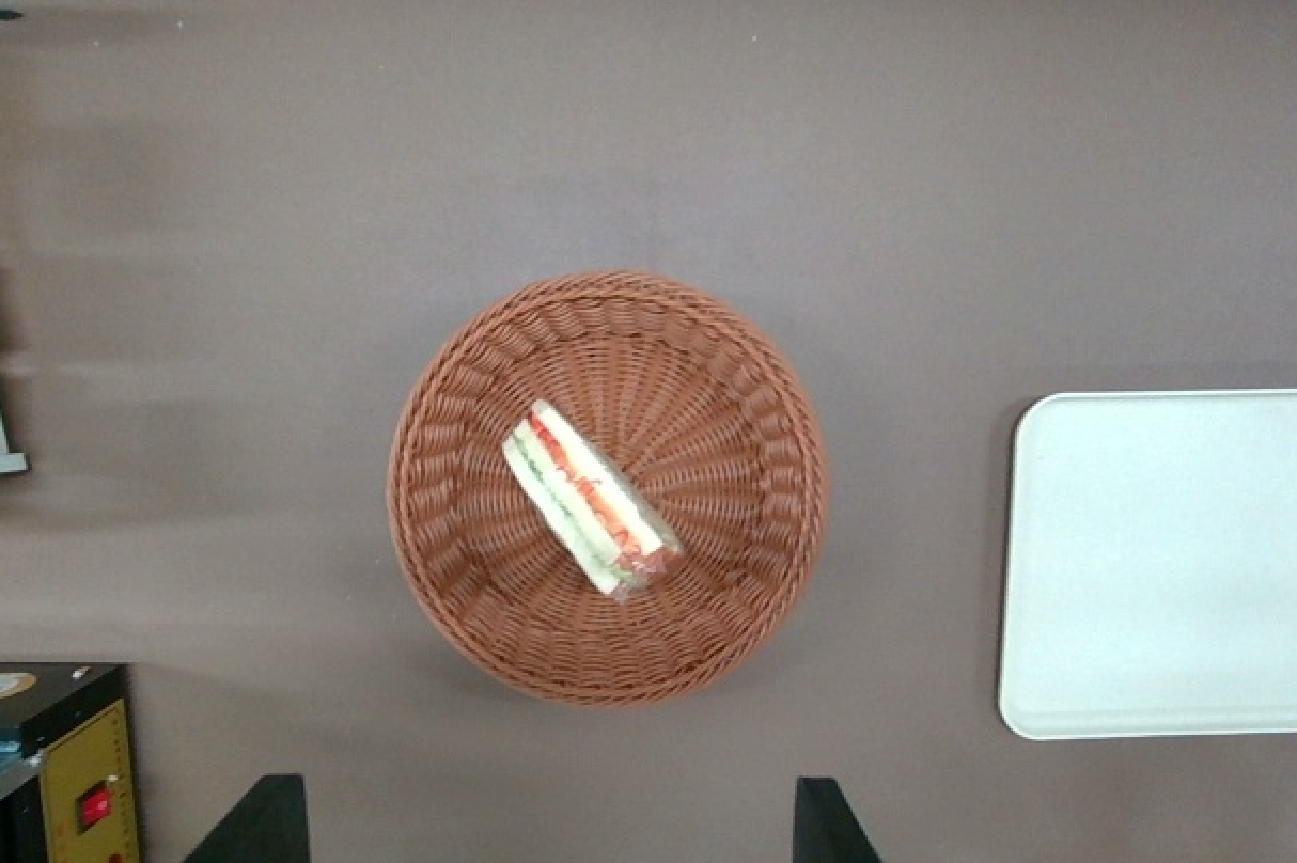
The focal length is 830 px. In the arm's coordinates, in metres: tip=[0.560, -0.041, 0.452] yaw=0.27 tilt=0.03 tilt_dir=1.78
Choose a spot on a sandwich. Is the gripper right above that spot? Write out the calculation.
Sandwich: pixel (590, 505)
Going straight down, the gripper lands at: (594, 533)
Error right in the picture ~ -0.002 m
Error up in the picture ~ 0.016 m
Picture right, in the arm's axes = (cos(yaw), sin(yaw)) = (cos(0.27), sin(0.27)) = (0.964, 0.267)
Picture up, in the arm's axes = (-sin(yaw), cos(yaw)) = (-0.267, 0.964)
Move = error right * picture right + error up * picture up = -0.002 * (0.964, 0.267) + 0.016 * (-0.267, 0.964) = (-0.006, 0.015) m
Goal = tip + move = (0.560, -0.041) + (-0.006, 0.015) = (0.554, -0.026) m
Distance to move = sqrt((-0.006)**2 + 0.015**2) = 0.016 m
Lined up (within 0.02 m)? 0.016 < 0.02, so yes
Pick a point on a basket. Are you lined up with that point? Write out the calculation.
Basket: pixel (466, 562)
Going straight down, the gripper lands at: (594, 533)
Error right in the picture ~ -0.094 m
Error up in the picture ~ -0.035 m
Picture right, in the arm's axes = (cos(yaw), sin(yaw)) = (cos(0.27), sin(0.27)) = (0.964, 0.267)
Picture up, in the arm's axes = (-sin(yaw), cos(yaw)) = (-0.267, 0.964)
Move = error right * picture right + error up * picture up = -0.094 * (0.964, 0.267) + (-0.035) * (-0.267, 0.964) = (-0.081, -0.059) m
Goal = tip + move = (0.560, -0.041) + (-0.081, -0.059) = (0.479, -0.100) m
Distance to move = sqrt((-0.081)**2 + (-0.059)**2) = 0.100 m
Lined up (within 0.02 m)? 0.100 >= 0.02, so no
